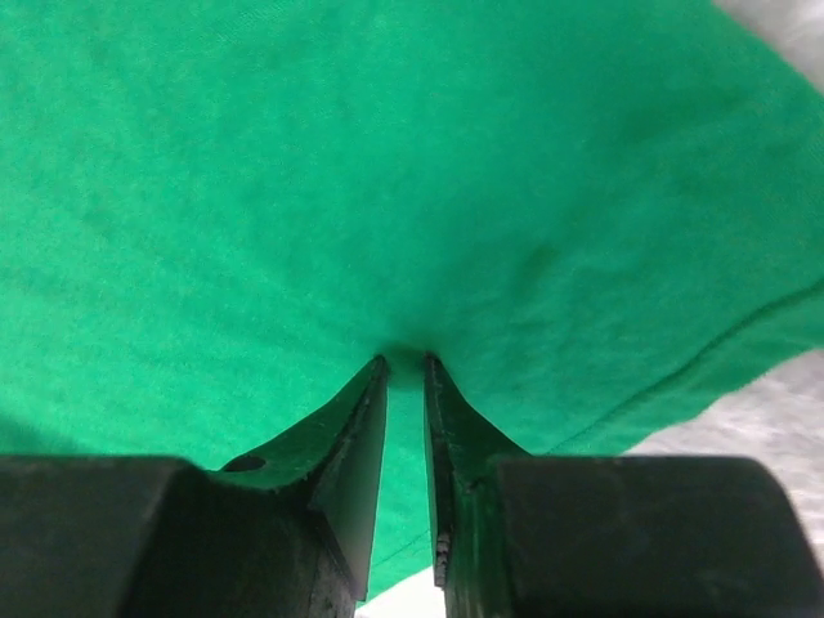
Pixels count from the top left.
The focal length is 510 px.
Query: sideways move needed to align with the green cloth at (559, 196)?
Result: Something like 3.6 cm to the right.
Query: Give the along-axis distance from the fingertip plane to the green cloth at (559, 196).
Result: About 1.0 cm.
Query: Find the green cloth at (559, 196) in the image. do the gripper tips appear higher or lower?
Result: In the image, the gripper tips appear lower than the green cloth at (559, 196).
